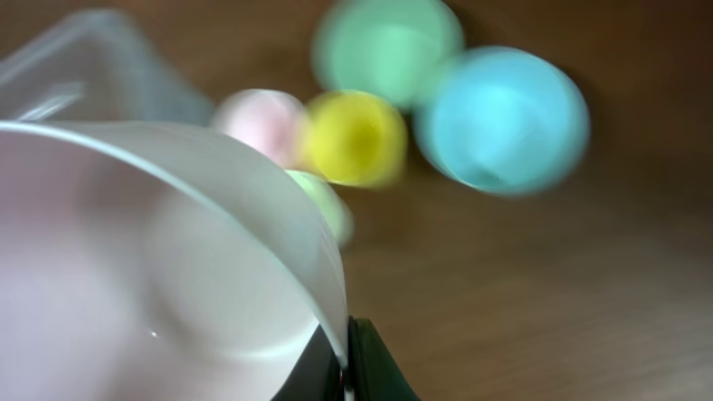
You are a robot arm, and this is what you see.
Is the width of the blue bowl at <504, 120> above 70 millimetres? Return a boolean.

true

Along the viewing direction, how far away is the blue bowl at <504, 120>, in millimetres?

336 millimetres

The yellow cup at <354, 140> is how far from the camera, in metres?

0.308 metres

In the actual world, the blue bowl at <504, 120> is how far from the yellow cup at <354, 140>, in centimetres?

14.4 centimetres

